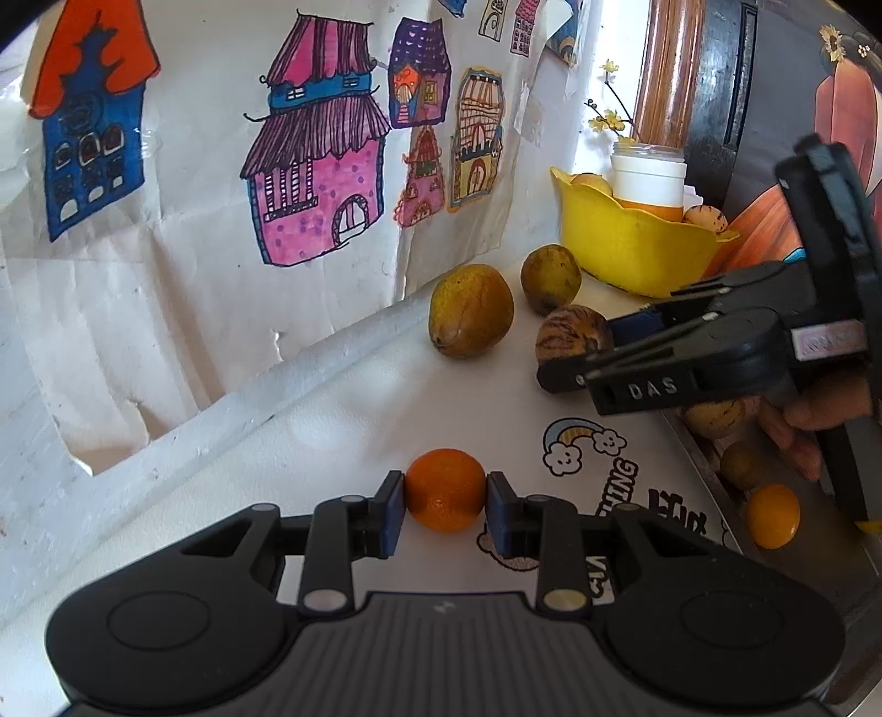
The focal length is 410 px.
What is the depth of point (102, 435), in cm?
9.3
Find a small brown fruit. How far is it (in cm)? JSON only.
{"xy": [574, 330], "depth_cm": 22.3}
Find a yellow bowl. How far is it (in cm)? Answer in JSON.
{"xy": [632, 250], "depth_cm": 34.8}
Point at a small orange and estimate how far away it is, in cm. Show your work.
Position in the image: (445, 483)
Edges: (445, 448), (445, 531)
Apparent size = 531 - 448 = 83 px
Real size ≈ 3.1 cm
Depth = focal length * real size / apparent size = 410 * 3.1 / 83 = 15.3 cm
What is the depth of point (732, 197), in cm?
55.2
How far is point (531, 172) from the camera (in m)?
0.370
